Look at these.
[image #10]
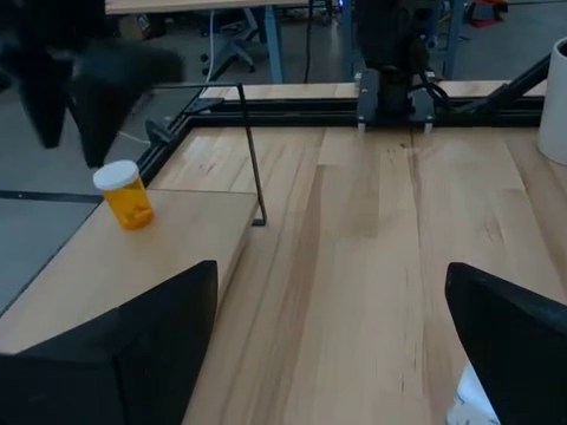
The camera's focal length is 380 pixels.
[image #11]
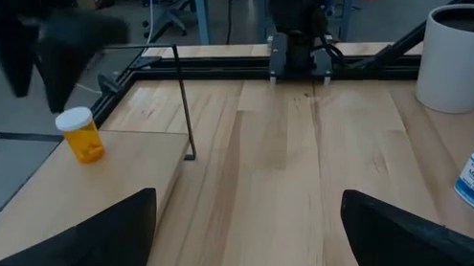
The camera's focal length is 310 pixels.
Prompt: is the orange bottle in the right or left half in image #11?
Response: Left.

